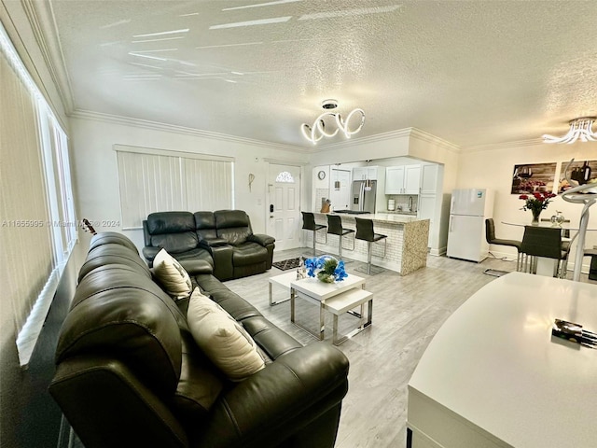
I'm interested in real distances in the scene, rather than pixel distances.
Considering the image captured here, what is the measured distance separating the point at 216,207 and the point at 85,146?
2080 mm

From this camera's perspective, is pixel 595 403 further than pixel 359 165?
No

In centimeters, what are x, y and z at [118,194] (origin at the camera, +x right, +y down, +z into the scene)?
(-274, -45, 375)

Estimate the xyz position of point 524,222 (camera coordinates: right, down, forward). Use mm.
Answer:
(3738, -23, 4070)

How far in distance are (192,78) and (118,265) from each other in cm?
202

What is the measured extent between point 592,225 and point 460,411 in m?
5.93

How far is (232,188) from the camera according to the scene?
194 inches

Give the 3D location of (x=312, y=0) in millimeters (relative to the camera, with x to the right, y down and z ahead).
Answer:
(82, -1270, 1400)

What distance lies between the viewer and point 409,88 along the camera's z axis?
2535 mm

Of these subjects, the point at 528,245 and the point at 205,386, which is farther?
the point at 528,245

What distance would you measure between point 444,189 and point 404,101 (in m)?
3.28

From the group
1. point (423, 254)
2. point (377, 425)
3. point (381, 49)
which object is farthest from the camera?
point (423, 254)

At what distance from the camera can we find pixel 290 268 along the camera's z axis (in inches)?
172

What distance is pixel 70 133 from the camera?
10.9 ft

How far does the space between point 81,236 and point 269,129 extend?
3.22 meters

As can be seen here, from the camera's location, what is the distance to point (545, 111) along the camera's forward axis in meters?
3.14

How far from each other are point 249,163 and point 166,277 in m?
3.53

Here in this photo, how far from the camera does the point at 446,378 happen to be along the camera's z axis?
720mm

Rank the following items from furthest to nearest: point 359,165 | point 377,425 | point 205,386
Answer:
point 359,165, point 377,425, point 205,386

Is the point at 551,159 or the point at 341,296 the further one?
the point at 551,159

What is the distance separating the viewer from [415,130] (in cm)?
406

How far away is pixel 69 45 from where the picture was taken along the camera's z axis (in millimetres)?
1833

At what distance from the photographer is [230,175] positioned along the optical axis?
4.89 metres
